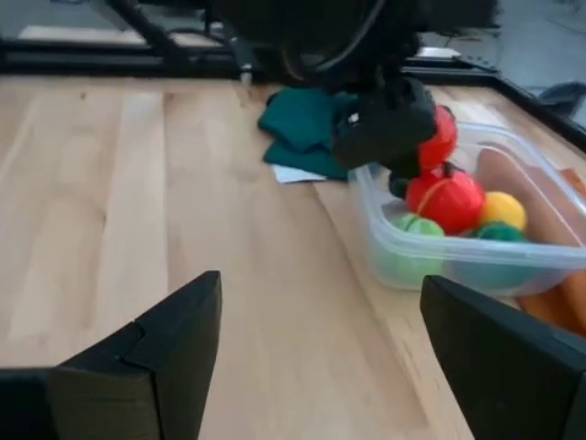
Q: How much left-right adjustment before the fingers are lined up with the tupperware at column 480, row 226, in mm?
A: Something like 146 mm to the right.
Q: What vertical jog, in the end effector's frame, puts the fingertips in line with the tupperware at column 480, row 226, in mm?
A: Move the gripper 56 mm down.
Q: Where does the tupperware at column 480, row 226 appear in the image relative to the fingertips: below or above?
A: The tupperware at column 480, row 226 appears above the fingertips in the image.
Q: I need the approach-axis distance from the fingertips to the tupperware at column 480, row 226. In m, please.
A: 0.198 m ahead.
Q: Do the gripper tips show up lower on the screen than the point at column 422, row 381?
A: No.
